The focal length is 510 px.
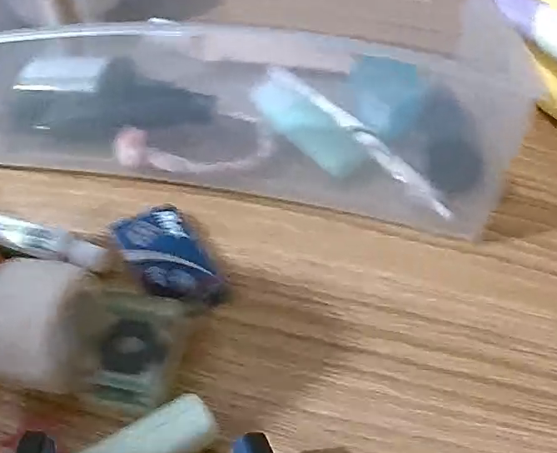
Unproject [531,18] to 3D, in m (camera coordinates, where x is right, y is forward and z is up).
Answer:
(0.135, 0.227, 0.109)

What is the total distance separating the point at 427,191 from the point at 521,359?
0.071m

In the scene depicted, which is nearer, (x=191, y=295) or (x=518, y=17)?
(x=191, y=295)

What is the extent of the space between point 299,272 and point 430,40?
199 mm

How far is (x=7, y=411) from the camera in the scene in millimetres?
135

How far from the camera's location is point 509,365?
16.2cm

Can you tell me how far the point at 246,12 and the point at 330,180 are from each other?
0.548 ft

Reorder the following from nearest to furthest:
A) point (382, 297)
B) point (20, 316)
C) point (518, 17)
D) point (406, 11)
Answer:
point (20, 316), point (382, 297), point (518, 17), point (406, 11)

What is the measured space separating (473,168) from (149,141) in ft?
0.419

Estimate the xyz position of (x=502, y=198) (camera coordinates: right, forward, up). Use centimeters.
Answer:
(10.8, 23.0, 1.7)

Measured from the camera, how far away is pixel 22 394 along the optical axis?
0.140 metres

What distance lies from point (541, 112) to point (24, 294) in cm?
31.7

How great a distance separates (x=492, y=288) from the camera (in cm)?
18.7

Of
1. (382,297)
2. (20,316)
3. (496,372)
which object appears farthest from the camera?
(382,297)

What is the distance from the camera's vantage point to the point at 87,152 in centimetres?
21.6

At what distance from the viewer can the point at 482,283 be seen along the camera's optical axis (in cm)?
18.9

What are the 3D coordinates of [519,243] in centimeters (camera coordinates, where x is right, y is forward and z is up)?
(10.6, 20.8, -0.3)

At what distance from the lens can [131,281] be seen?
178mm

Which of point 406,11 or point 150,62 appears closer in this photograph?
point 150,62

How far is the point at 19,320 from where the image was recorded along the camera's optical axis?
12.1cm

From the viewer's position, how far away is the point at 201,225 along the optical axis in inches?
7.98

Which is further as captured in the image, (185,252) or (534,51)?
(534,51)

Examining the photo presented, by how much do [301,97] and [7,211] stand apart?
5.43 inches
